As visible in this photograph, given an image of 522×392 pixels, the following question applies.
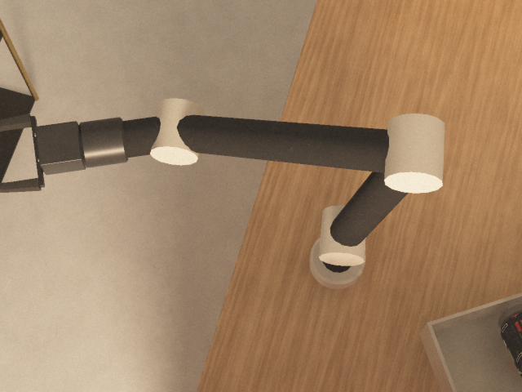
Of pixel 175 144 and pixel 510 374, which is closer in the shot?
pixel 175 144

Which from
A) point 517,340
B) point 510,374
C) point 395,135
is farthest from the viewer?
point 510,374

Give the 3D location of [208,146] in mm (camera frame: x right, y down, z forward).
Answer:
(-67, -63, 1280)

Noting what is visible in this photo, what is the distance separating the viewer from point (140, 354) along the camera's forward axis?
2.188 m

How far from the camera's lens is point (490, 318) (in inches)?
59.87

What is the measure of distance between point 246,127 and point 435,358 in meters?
0.474

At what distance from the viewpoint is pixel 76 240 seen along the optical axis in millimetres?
2276

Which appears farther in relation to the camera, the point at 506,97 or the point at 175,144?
the point at 506,97

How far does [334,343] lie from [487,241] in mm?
291

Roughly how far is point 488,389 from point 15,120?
30.86 inches

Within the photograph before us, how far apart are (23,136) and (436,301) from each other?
1213 mm

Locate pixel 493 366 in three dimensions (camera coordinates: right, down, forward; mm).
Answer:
(348, 254, 1496)

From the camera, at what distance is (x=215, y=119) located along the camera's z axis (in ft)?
4.206

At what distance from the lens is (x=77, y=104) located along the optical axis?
239.1cm

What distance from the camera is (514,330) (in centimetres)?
140.5

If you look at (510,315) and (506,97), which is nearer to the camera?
(510,315)

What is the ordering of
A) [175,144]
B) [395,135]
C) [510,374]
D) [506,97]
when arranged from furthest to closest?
[506,97]
[510,374]
[175,144]
[395,135]

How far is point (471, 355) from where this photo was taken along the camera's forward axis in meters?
1.501

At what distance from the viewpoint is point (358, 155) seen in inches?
44.66

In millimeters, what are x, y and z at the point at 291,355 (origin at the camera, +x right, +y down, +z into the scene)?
(46, 240, 1505)

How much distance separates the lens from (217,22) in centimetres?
246.6

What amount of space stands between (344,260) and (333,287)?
122 mm

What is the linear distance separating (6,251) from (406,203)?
106.3cm
